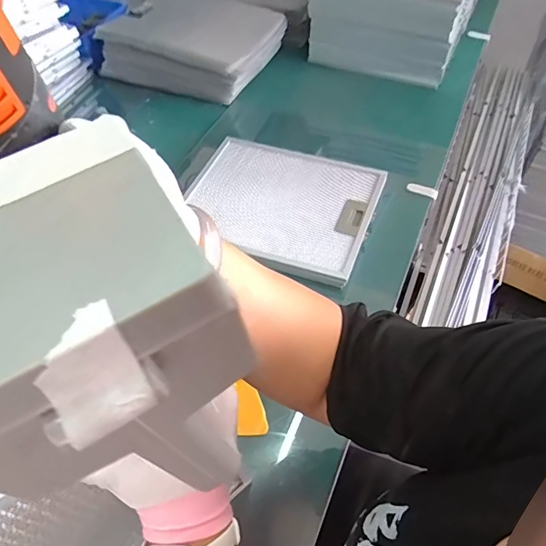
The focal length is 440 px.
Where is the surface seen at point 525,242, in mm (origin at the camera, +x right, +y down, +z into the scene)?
(919, -107, 1530)

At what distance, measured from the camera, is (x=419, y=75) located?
1.06 metres

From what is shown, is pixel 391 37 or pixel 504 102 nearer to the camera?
pixel 391 37

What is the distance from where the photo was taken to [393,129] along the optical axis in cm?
117.7

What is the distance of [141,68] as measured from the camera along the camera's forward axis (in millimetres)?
1067

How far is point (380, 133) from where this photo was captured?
1204 mm

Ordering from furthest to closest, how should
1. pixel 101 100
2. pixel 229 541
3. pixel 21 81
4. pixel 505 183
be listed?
pixel 101 100 > pixel 505 183 > pixel 229 541 > pixel 21 81

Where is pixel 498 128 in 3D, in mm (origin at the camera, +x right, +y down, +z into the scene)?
(663, -415, 1277)

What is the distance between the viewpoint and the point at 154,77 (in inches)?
42.30

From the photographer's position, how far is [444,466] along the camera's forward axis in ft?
0.92

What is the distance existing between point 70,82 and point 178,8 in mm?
323

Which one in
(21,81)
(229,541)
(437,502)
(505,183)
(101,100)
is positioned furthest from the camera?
(101,100)

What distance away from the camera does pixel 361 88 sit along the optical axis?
111.3 cm

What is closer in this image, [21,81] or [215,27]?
[21,81]

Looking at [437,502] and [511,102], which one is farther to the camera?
[511,102]

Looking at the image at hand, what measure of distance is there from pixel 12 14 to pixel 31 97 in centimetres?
100.1

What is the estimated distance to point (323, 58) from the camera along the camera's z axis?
1.17 metres

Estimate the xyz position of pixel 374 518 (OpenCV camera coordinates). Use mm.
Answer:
(79, 188, 308)

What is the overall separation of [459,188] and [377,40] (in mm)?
397

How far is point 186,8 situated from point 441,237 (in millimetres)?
831

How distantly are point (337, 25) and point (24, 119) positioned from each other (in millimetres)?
1107

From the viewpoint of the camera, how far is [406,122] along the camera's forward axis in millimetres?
1155

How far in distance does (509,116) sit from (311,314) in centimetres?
122.1
